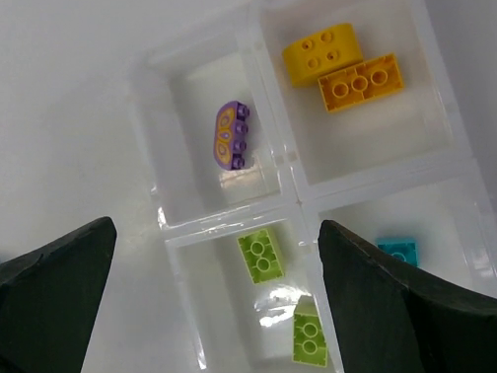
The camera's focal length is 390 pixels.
> How far must the arm move sideways so the gripper is aligned with the tray @ [295, 204]?
a) 0.054 m to the right b) 0.054 m to the left
a) 0.054 m to the right
> How far in front of the end effector tip, along its axis, is the tray @ [295, 204]?
a) 0.091 m b) 0.057 m c) 0.145 m d) 0.036 m
a) 0.091 m
